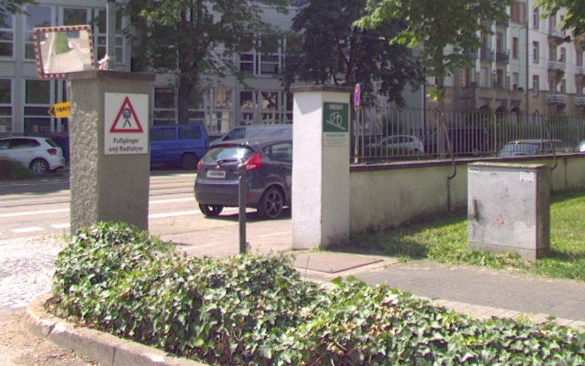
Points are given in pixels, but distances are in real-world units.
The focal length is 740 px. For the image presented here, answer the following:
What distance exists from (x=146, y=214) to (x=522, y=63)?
72837 millimetres

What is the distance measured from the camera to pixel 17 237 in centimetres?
1160

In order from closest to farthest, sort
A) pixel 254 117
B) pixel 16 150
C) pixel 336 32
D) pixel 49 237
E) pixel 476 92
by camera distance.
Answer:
pixel 49 237 < pixel 16 150 < pixel 336 32 < pixel 254 117 < pixel 476 92

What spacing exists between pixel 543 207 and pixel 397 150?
119 inches

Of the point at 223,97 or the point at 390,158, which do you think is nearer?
the point at 390,158

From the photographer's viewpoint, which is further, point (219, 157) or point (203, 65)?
point (203, 65)

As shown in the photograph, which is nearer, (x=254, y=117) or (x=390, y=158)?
(x=390, y=158)

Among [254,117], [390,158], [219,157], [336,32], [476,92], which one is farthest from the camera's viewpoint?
[476,92]

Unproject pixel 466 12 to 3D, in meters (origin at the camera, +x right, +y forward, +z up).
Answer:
(4.52, 18.81, 4.31)

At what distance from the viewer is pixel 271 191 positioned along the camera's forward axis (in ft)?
42.9

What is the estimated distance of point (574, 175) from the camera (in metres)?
14.6

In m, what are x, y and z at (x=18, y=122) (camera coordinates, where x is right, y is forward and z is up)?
(-13.85, 36.94, 3.02)

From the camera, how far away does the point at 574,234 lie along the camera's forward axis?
29.6 feet

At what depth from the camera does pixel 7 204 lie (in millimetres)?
16096

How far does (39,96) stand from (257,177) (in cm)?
3199

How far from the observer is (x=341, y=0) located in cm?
4323

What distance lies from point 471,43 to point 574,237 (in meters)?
11.2

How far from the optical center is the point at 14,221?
13.2 metres

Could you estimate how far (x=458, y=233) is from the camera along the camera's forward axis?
9192mm

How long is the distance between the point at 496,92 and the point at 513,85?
8486 millimetres

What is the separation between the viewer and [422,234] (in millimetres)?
9357

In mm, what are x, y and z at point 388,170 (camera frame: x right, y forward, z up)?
(1255, 9640, 166)

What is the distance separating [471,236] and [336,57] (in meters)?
31.6
